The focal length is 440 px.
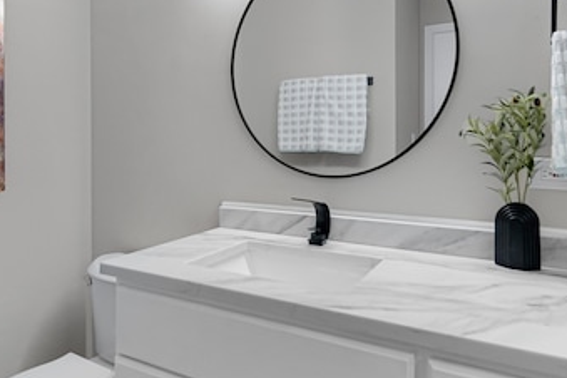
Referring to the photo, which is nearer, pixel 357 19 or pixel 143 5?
pixel 357 19

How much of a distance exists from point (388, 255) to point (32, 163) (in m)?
1.45

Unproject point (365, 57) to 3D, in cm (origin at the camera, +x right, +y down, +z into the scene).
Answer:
(26, -42, 136)

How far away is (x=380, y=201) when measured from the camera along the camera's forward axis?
1.40m

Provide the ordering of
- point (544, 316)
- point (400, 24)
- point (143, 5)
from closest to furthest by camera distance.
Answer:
point (544, 316) < point (400, 24) < point (143, 5)

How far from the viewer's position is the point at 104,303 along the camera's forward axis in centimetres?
168

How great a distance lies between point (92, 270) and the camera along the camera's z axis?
172 centimetres

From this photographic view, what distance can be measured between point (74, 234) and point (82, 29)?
0.94 m

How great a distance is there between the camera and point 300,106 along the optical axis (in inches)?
58.4

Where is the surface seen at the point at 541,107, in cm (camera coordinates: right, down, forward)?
(65, -21, 111)

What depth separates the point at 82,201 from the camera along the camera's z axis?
200cm

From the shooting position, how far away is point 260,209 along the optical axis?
157 centimetres

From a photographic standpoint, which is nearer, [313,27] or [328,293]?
[328,293]

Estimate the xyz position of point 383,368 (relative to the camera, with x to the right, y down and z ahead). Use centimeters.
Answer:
(18, 33, 85)

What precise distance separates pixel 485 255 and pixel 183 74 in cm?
125

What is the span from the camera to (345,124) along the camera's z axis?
1417 millimetres

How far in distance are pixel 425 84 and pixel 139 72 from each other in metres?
1.18

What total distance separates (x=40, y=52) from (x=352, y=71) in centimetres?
130

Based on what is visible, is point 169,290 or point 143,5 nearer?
point 169,290

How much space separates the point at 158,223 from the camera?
1838mm

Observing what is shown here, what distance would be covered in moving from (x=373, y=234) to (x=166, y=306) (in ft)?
2.14

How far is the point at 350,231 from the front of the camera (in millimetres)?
1417

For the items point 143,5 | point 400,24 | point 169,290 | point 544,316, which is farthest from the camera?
point 143,5
